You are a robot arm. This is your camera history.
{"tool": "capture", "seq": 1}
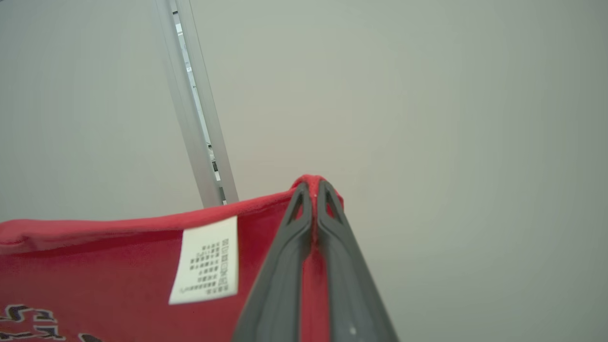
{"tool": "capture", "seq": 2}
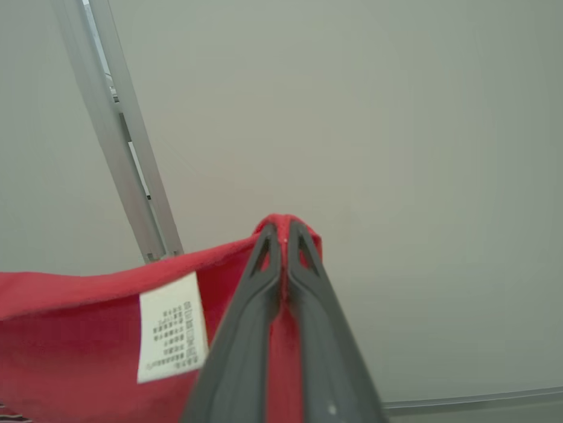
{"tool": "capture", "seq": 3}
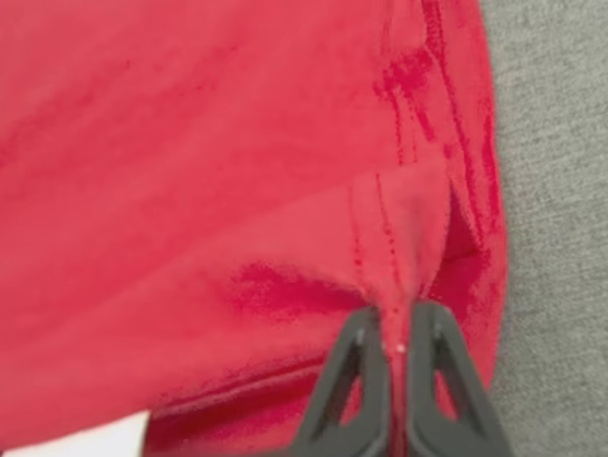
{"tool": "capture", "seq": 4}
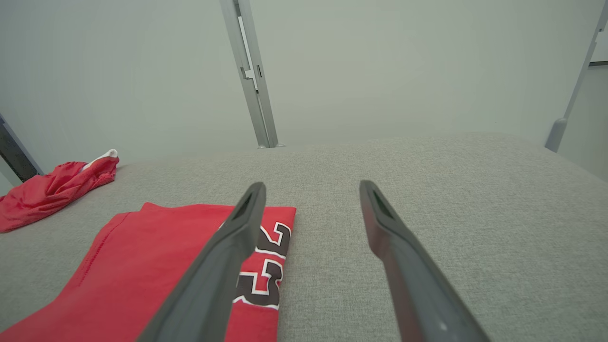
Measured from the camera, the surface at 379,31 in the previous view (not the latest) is 21.1 centimetres away.
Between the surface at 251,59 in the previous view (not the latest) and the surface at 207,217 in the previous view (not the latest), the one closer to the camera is the surface at 207,217 in the previous view (not the latest).
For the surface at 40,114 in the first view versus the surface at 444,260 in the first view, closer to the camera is the surface at 444,260 in the first view.
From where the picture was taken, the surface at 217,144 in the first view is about 53.9 centimetres away.
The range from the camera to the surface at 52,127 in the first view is 57.2 centimetres.
